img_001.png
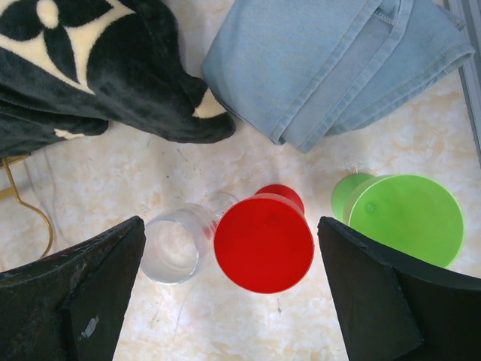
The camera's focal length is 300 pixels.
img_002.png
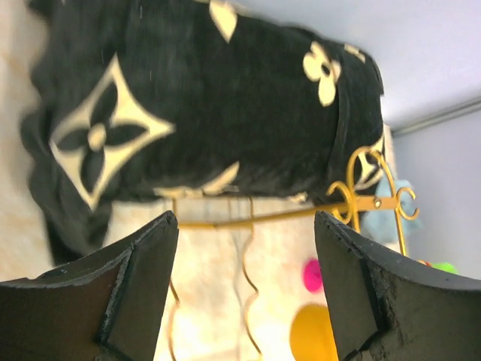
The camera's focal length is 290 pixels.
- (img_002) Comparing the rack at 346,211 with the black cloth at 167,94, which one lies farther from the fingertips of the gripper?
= black cloth
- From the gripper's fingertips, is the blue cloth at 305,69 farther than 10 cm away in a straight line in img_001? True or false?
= true
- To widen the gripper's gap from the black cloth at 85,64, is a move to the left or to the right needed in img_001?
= right
